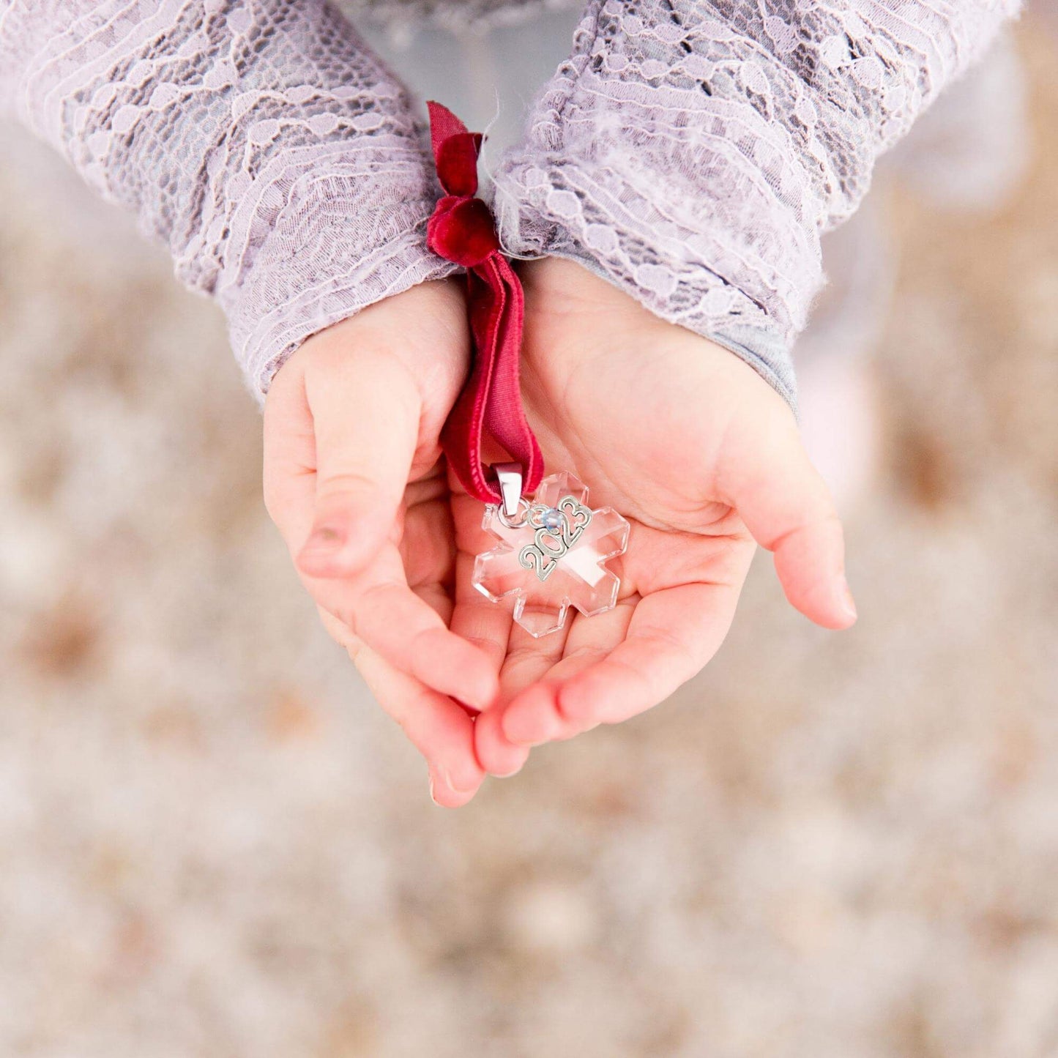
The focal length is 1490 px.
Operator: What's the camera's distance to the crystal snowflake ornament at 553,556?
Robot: 0.291 m
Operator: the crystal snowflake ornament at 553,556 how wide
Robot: 0.032 m
